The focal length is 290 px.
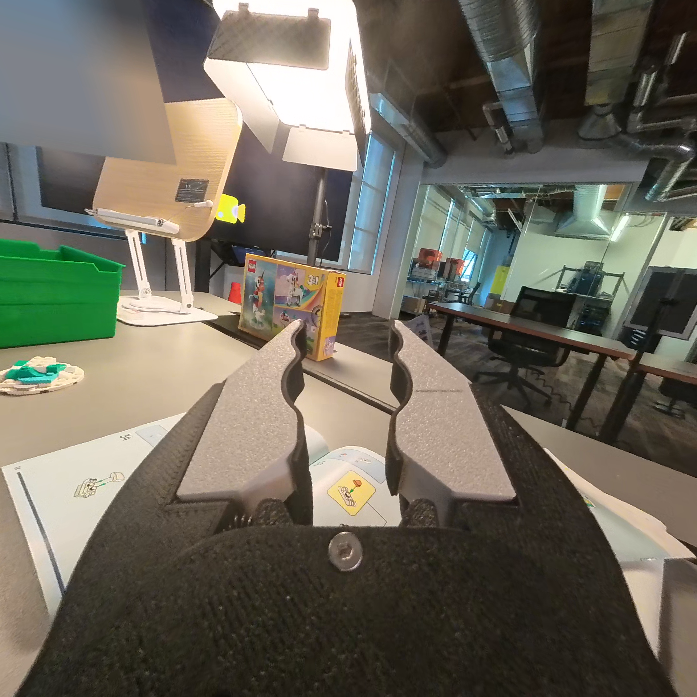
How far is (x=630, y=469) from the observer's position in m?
0.319

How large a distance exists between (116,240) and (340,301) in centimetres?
286.8

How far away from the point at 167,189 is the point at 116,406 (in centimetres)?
42.2

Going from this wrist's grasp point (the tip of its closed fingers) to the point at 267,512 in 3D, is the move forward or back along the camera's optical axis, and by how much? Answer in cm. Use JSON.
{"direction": "back", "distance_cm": 9.4}

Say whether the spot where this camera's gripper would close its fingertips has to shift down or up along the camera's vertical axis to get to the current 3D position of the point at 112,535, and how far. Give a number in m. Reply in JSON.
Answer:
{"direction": "down", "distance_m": 0.049}

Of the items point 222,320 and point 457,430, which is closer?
point 457,430

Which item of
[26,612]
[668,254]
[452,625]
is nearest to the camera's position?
[452,625]

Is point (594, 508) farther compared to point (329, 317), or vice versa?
point (329, 317)

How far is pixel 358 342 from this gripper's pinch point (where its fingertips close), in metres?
3.420

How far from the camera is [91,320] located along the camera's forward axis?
38.5cm

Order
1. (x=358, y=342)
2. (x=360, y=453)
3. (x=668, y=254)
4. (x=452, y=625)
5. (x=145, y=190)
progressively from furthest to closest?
1. (x=668, y=254)
2. (x=358, y=342)
3. (x=145, y=190)
4. (x=360, y=453)
5. (x=452, y=625)

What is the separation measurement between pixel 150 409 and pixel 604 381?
5.181m

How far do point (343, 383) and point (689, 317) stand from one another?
1790 mm

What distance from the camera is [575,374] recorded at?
392.8 centimetres

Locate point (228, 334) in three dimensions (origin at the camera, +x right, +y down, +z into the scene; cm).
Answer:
(-21.5, -2.4, 52.4)

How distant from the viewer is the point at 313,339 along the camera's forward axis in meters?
0.463

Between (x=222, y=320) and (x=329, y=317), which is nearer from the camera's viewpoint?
(x=329, y=317)

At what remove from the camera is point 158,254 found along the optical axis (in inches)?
105.85

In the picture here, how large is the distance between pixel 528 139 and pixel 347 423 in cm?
485.3

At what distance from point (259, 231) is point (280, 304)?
153.3cm

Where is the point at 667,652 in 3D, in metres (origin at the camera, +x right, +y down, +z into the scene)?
(0.161, 0.154, 0.148)

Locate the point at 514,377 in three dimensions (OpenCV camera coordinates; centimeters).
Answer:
(152.3, 26.8, 268.1)

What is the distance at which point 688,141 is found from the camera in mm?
3080

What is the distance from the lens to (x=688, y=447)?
7.628 ft

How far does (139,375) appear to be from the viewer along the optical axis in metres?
0.324

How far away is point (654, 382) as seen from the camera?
4.487 meters

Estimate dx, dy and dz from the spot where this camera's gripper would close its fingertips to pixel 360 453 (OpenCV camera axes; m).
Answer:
(0.009, 0.095, 0.074)
